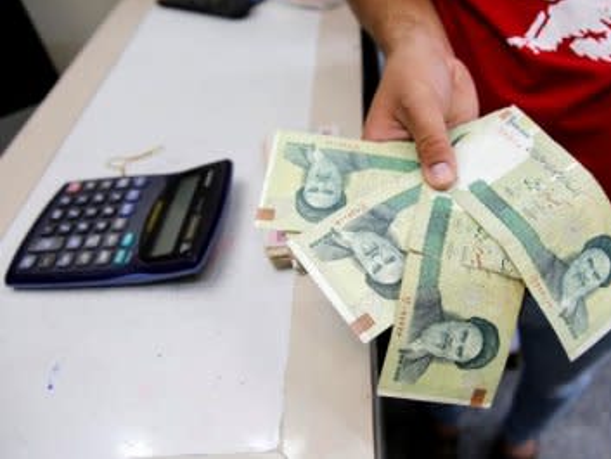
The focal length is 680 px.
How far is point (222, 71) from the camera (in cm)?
65.2
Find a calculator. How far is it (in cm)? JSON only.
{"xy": [123, 231], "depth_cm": 47.2}
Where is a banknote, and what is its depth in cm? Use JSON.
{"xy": [551, 226], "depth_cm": 42.6}
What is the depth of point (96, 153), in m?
0.563
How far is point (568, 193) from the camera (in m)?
0.437
